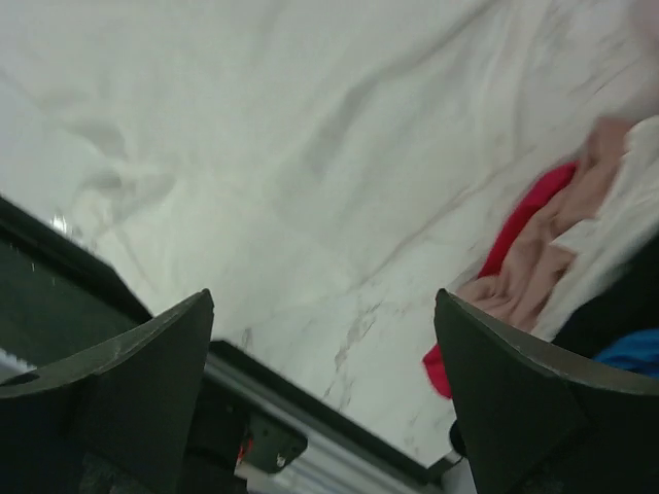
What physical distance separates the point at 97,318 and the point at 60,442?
0.36 metres

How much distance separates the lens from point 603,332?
10.29 inches

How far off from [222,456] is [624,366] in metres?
0.33

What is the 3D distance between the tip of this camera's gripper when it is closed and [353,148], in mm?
196

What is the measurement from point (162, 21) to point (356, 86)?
0.477 feet

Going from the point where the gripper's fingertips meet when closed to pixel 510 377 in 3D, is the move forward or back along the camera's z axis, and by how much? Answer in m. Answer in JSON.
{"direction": "back", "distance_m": 0.060}

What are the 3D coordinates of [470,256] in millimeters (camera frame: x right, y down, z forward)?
(125, 8, 353)

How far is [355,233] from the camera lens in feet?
1.13

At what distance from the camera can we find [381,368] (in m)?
0.41

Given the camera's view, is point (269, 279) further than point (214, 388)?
No

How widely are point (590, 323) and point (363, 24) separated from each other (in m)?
0.26

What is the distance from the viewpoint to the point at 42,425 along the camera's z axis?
2.40 inches

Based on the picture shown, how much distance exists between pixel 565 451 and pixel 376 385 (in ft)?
1.19

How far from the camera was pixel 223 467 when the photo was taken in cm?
36.9

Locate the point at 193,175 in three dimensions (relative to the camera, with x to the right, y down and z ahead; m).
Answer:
(-0.109, -0.059, 0.326)

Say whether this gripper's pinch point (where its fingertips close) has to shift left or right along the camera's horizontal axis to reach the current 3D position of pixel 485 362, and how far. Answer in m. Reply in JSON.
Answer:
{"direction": "right", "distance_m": 0.043}

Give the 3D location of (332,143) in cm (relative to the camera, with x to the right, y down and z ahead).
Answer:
(0.3, -8.2, 31.5)

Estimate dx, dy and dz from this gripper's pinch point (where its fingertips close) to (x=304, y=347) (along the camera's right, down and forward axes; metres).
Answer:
(-0.021, 0.077, 0.246)

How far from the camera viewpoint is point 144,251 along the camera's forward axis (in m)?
0.35

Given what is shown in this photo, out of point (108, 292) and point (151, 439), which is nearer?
point (151, 439)

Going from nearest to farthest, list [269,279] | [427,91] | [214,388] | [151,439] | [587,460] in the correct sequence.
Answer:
[587,460], [151,439], [427,91], [269,279], [214,388]

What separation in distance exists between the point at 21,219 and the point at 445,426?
460 mm

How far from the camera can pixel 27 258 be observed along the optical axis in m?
0.36

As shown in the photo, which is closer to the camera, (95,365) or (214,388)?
(95,365)

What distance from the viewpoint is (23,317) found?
1.240 ft

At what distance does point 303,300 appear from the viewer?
37.3cm

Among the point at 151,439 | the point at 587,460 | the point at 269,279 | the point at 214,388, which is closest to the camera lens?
the point at 587,460
